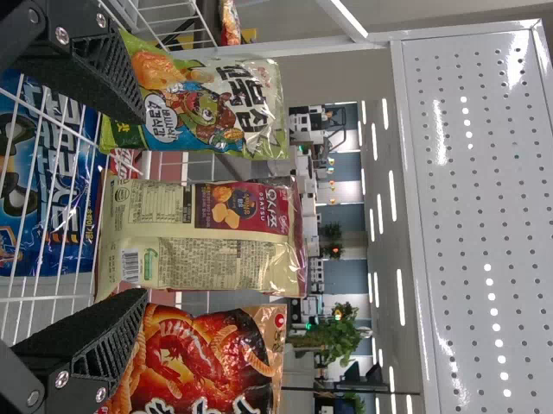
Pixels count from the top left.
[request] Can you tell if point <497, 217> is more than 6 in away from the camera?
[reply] yes
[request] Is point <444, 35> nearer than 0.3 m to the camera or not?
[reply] no
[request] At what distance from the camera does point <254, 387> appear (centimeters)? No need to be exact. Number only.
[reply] 35
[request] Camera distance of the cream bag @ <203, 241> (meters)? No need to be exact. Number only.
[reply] 0.37
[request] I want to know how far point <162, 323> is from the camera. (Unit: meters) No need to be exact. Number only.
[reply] 0.34
